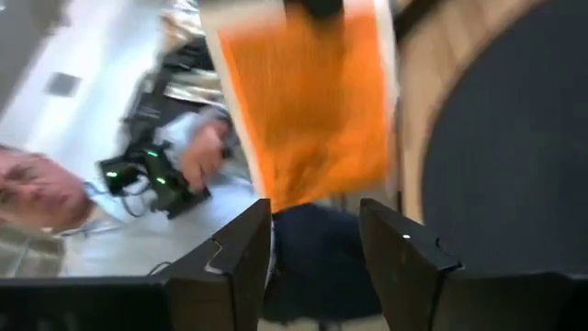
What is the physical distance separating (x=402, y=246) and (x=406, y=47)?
59.4 cm

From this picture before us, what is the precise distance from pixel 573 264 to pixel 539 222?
44 mm

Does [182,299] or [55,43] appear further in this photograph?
[55,43]

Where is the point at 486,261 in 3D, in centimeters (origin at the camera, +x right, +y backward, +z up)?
(21.7, -33.0, -10.9)

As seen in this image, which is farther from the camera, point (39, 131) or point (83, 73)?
point (83, 73)

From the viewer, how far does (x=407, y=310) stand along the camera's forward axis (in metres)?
0.07

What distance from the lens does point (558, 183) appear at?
281mm

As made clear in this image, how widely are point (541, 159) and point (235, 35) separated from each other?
1.113 feet

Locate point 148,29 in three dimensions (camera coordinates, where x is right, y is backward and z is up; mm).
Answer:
(-1734, -3570, 1611)

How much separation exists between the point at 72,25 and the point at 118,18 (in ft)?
1.63

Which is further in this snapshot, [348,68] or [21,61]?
[21,61]

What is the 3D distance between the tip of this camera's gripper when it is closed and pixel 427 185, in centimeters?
38.4

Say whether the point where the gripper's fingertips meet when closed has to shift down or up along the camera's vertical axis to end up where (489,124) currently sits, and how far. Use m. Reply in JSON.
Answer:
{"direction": "up", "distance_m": 0.067}

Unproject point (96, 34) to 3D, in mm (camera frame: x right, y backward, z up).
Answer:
(-2268, -3415, 1492)

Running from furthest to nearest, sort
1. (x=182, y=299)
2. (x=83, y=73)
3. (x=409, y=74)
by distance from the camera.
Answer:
1. (x=83, y=73)
2. (x=409, y=74)
3. (x=182, y=299)

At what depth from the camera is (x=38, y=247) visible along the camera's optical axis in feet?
9.24

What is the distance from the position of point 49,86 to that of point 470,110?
12.783 feet

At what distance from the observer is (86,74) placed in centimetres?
321.3

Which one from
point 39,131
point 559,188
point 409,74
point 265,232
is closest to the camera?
point 265,232

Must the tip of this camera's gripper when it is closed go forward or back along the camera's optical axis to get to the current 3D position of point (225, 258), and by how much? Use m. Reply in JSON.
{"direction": "back", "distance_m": 0.046}

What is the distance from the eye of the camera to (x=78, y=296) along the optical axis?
3.3 centimetres

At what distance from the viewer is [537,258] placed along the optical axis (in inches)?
11.15

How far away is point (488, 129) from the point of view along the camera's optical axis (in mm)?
364

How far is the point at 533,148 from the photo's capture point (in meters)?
0.31

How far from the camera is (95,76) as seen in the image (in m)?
3.23

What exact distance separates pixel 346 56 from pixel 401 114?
480mm

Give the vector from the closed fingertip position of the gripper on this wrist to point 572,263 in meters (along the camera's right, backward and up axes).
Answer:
(0.234, -0.148, -0.068)
